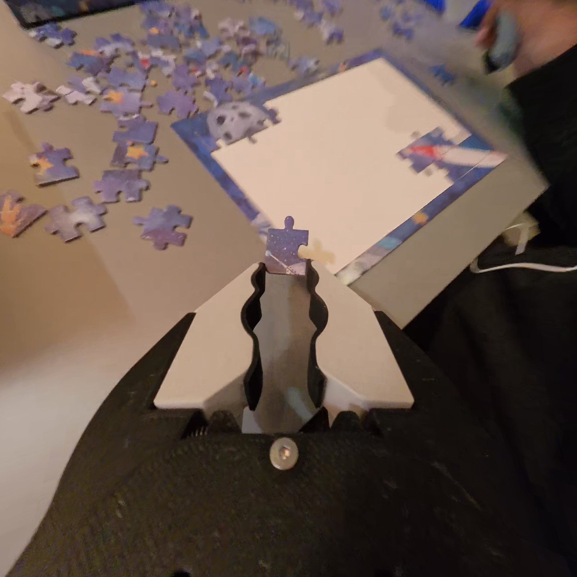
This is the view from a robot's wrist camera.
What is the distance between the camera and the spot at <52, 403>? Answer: about 139 millimetres
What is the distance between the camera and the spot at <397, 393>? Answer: about 66 millimetres
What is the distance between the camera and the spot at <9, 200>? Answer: about 174 millimetres
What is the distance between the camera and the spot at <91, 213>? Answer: about 181 millimetres
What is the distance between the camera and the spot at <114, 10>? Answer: about 264 millimetres
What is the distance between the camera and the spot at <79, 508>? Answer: about 46 millimetres
